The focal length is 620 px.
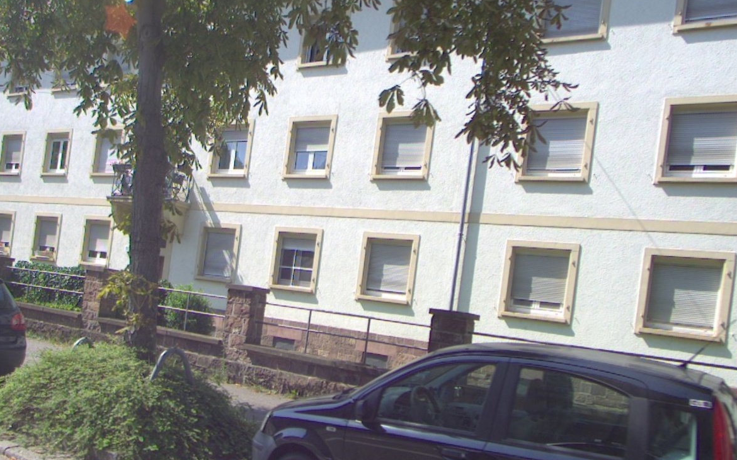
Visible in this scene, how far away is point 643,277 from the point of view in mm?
13552

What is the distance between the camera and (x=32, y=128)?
22669 millimetres

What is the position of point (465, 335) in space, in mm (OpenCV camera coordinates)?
(1320, 1402, 8683)

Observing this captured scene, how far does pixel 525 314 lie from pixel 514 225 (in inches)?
77.0

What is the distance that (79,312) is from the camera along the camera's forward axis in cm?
1246

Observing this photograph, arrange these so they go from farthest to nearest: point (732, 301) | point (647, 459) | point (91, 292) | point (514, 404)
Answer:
1. point (732, 301)
2. point (91, 292)
3. point (514, 404)
4. point (647, 459)

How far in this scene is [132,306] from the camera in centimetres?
629

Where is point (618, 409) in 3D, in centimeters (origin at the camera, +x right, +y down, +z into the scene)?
(137, 97, 357)

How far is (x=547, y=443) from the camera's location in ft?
14.2

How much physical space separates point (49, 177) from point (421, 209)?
1437cm

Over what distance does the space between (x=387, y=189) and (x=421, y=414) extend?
476 inches

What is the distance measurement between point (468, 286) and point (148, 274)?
984 cm

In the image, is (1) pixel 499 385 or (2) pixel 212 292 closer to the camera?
(1) pixel 499 385

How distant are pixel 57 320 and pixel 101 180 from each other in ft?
31.5

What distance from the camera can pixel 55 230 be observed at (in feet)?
70.7

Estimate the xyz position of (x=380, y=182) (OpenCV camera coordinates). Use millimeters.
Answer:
(274, -1128, 16339)

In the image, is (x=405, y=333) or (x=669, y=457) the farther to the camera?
(x=405, y=333)

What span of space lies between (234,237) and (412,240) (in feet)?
18.2

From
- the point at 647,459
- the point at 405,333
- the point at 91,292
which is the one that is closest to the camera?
the point at 647,459

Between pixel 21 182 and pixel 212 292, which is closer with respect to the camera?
pixel 212 292

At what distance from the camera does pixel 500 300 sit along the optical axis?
1461 cm

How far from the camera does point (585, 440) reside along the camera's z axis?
4494mm

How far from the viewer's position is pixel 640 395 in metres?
3.57
